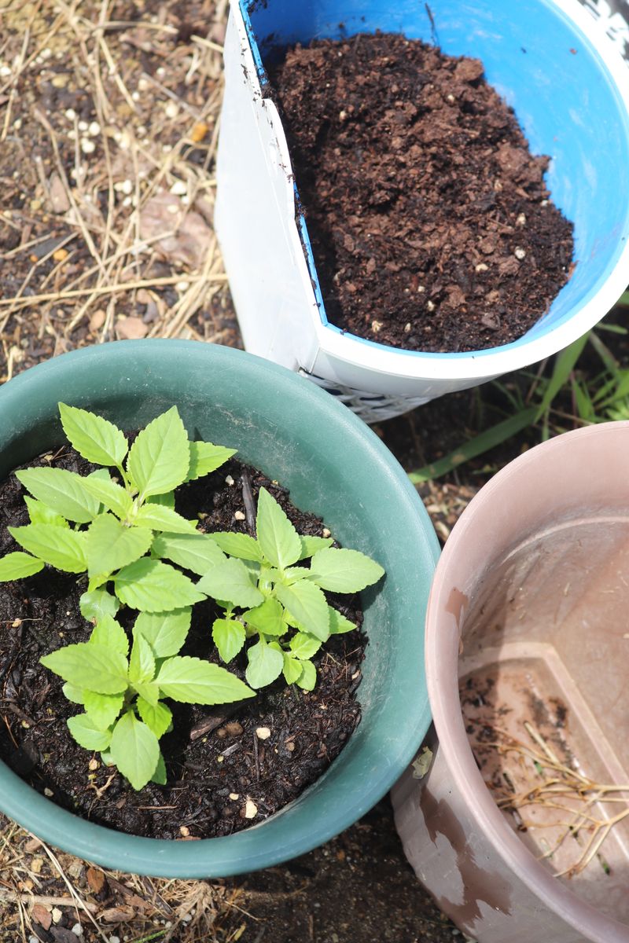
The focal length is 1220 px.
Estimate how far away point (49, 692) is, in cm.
60.4
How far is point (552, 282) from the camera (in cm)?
70.8
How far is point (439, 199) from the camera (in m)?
0.729
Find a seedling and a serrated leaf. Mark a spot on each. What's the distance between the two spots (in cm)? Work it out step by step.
Seedling: at (137, 689), depth: about 56.9 cm
Serrated leaf: at (200, 682), depth: about 56.5 cm
Offset in the image plane: about 3.0 cm
Depth offset = 56.9 - 56.5 = 0.4 cm
Distance = sqrt(offset in the image plane^2 + depth offset^2) = sqrt(3.0^2 + 0.4^2) = 3.0 cm
